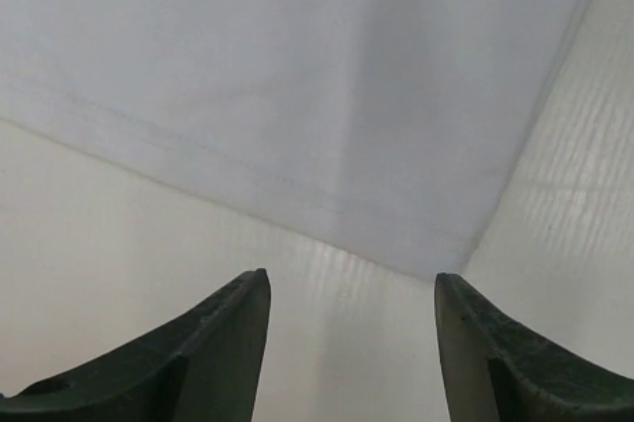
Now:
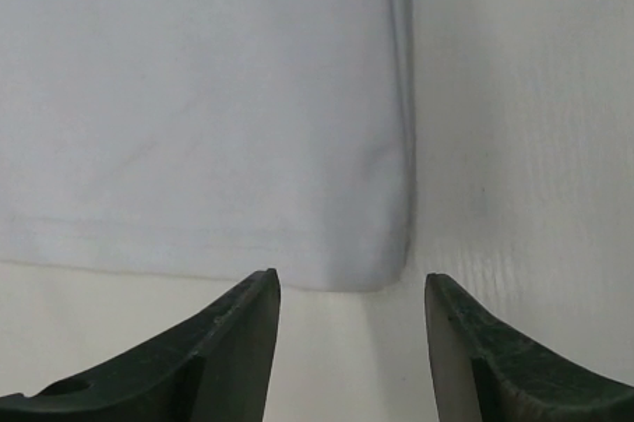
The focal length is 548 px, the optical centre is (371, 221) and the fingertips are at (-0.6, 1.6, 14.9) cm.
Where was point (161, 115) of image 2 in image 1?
[292, 65]
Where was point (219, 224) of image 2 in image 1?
[311, 180]
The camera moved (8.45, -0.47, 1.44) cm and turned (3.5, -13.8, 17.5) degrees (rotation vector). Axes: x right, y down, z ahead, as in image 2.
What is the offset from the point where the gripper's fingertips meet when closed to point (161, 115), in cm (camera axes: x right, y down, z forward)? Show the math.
Same point in image 1: (292, 65)
Lens distortion: small
Without the rotation = (292, 65) rotated by (-3.5, 13.8, -17.5) degrees = (386, 112)
Parallax in x = 386 - 161 = 225 px
Pixels from centre = 386 - 371 = 15 px
Depth = (focal length · move right - pixels from centre · move ahead) / parallax = (548 · 8.45 - 15 · 1.44) / 225 = (4630.6 - 21.6) / 225 = 4609 / 225 = 20.5 cm
Right of the camera = (x - centre x) · depth / focal length = (161 - 371) · 20.5 / 548 = -7.9 cm
Down from the camera = (y - centre y) · depth / focal length = (115 - 221) · 20.5 / 548 = -4.0 cm
From the fingertips = (right, down, depth) - fingertips = (-7.9, -4.0, 20.5) - (-0.6, 1.6, 14.9) = (-7.3, -5.6, 5.6) cm
If I closed now, would that point be between the fingertips? no
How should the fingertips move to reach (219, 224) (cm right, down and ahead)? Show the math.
Same point in image 1: (311, 180)
Lens distortion: small
Without the rotation = (311, 180) rotated by (-3.5, 13.8, -17.5) degrees = (437, 213)
Parallax in x = 437 - 219 = 218 px
Pixels from centre = 437 - 371 = 66 px
Depth = (focal length · move right - pixels from centre · move ahead) / parallax = (548 · 8.45 - 66 · 1.44) / 218 = (4630.6 - 95.04) / 218 = 4535.56 / 218 = 20.8 cm
Right of the camera = (x - centre x) · depth / focal length = (219 - 371) · 20.8 / 548 = -5.8 cm
Down from the camera = (y - centre y) · depth / focal length = (224 - 221) · 20.8 / 548 = 0.1 cm
From the fingertips = (right, down, depth) - fingertips = (-5.8, 0.1, 20.8) - (-0.6, 1.6, 14.9) = (-5.2, -1.5, 5.9) cm
If I closed now, would that point be between the fingertips? no
